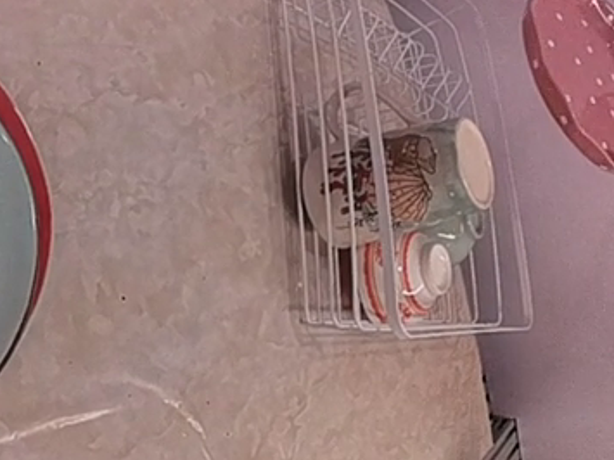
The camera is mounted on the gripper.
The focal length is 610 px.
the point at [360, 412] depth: 56.9 centimetres
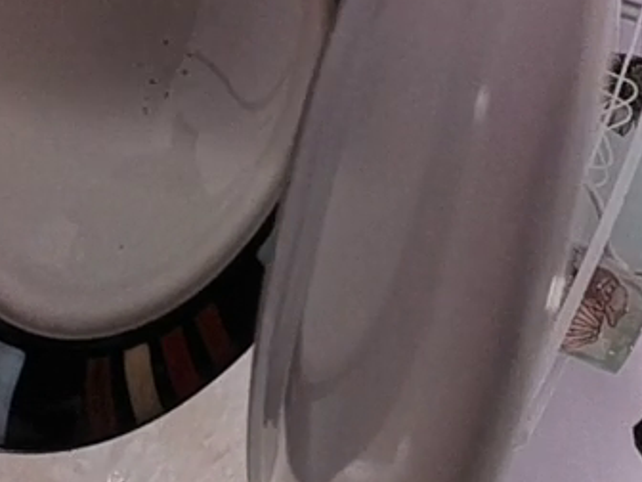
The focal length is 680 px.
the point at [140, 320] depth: 21.2 centimetres
